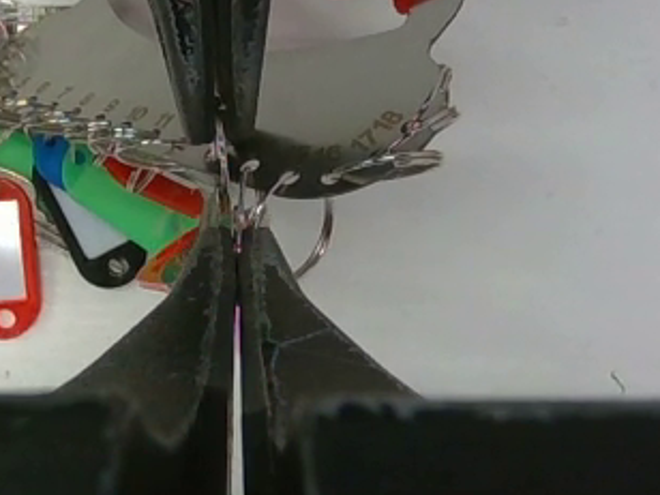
Q1. Pixel x=489, y=318 is how far from the camera (millimetres)?
A1. 285mm

Q2. What is the distance between the camera and pixel x=519, y=256 (millimetres)?
A2. 286mm

Q3. What depth does the camera see pixel x=393, y=337 at (millimetres)?
A3. 278mm

